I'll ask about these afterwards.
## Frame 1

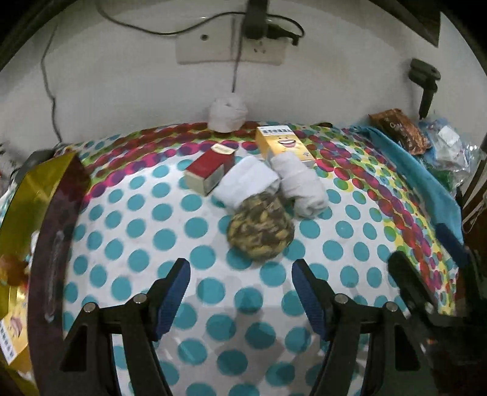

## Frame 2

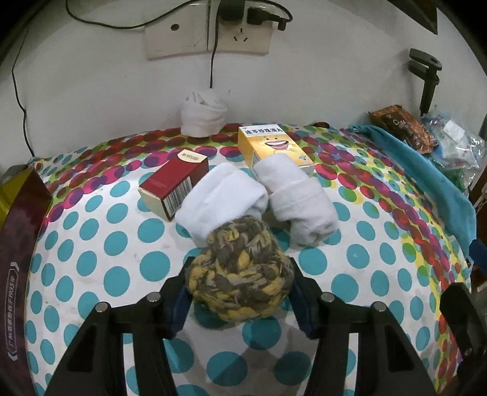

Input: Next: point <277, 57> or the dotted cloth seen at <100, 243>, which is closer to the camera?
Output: the dotted cloth seen at <100, 243>
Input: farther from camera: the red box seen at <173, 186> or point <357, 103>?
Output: point <357, 103>
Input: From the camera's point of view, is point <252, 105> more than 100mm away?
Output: yep
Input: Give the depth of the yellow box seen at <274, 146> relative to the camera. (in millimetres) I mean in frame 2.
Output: roughly 176mm
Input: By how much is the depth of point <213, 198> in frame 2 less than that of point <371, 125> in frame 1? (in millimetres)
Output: 216mm
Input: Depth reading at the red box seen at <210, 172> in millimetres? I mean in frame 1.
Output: roughly 193mm
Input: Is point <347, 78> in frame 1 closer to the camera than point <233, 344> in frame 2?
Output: nope
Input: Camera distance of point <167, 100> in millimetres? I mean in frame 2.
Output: roughly 226mm
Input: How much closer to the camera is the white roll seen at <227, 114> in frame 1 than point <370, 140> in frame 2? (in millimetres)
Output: 41mm
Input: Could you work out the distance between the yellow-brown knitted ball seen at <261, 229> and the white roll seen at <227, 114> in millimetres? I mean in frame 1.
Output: roughly 204mm
